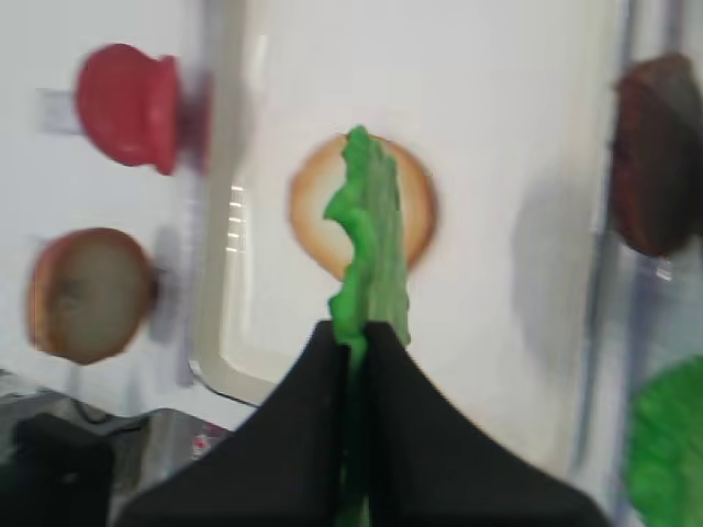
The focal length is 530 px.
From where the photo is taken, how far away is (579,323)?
30.6cm

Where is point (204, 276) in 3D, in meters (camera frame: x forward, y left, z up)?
(0.383, 0.107, -0.021)

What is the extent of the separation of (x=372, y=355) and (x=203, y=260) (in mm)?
300

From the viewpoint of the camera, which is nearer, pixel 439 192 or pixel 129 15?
pixel 439 192

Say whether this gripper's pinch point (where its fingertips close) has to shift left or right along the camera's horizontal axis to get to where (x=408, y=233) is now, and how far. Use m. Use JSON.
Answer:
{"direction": "right", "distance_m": 0.033}

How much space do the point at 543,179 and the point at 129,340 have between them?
0.308m

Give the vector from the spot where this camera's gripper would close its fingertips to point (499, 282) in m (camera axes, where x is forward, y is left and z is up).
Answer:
(0.200, -0.087, 0.004)

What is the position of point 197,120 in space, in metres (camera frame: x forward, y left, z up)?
(0.402, 0.118, 0.095)

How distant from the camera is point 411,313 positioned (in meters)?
0.344

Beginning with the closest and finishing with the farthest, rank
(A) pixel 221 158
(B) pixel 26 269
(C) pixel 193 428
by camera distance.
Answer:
1. (A) pixel 221 158
2. (C) pixel 193 428
3. (B) pixel 26 269

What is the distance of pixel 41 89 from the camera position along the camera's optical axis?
0.462 m

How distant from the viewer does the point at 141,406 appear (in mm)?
438

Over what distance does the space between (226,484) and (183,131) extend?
38.4cm

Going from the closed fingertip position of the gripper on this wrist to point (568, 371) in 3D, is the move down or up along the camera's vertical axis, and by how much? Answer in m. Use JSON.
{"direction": "down", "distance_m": 0.046}

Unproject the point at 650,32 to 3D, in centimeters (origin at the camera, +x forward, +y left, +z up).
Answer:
(28.7, -15.7, 11.4)

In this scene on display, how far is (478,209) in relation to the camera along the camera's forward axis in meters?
0.326

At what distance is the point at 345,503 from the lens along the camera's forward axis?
0.340 feet

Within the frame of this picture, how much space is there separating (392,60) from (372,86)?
0.020 m

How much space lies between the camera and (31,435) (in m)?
0.463

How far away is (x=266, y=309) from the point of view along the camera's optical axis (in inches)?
15.21

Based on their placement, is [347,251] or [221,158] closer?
[347,251]

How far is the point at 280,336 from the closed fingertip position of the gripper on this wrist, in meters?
0.268

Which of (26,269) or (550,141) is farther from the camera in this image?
(26,269)

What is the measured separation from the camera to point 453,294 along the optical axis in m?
0.333

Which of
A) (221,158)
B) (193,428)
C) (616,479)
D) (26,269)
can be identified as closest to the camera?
(616,479)

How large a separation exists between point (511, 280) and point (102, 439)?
36.5cm

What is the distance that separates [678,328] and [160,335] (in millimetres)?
354
